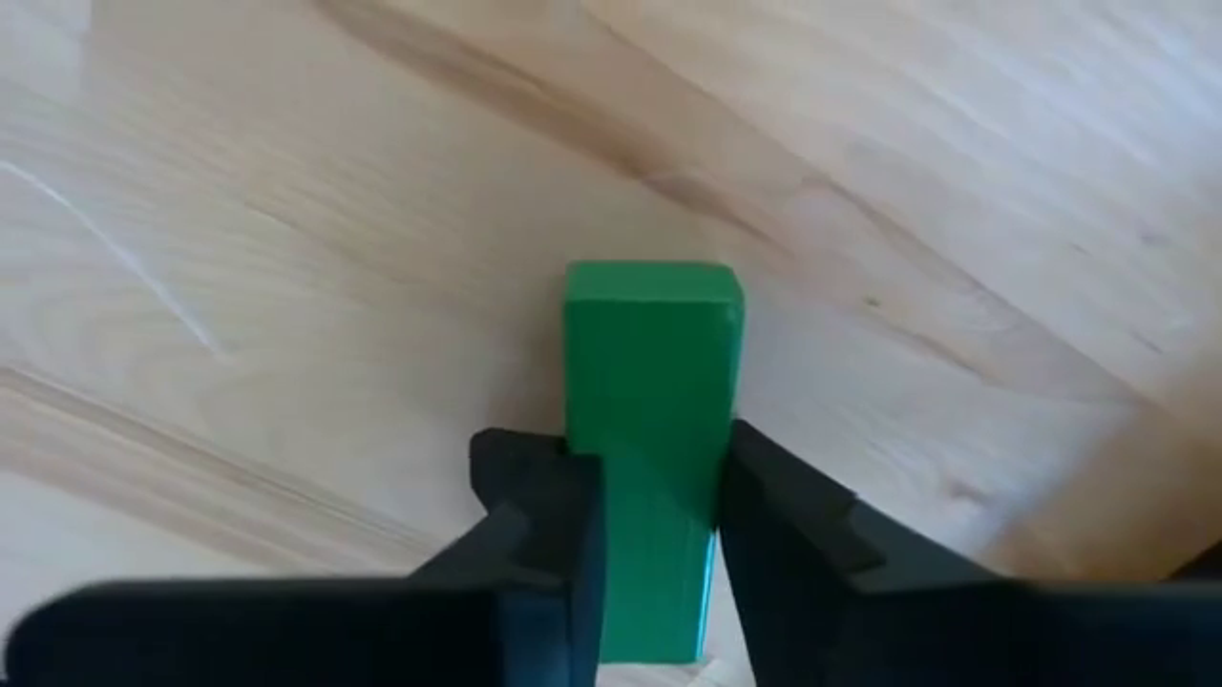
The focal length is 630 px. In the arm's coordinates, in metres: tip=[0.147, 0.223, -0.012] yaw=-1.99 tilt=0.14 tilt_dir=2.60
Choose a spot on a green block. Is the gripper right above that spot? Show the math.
Green block: at (650, 384)
Spot straight below the gripper: (669, 451)
Offset right in the image ≈ -0.004 m
Offset up in the image ≈ 0.024 m
Image right, in the arm's axes = (cos(yaw), sin(yaw)) = (cos(-1.99), sin(-1.99)) = (-0.407, -0.913)
Image up, in the arm's axes = (-sin(yaw), cos(yaw)) = (0.913, -0.407)
Move = offset right × image right + offset up × image up = -0.004 × (-0.407, -0.913) + 0.024 × (0.913, -0.407) = (0.024, -0.006) m
Goal = tip + move = (0.147, 0.223) + (0.024, -0.006) = (0.171, 0.217) m
Distance to move = √(0.024² + (-0.006)²) = 0.025 m
Lined up (within 0.02 m)? 0.025 ≥ 0.02, so no
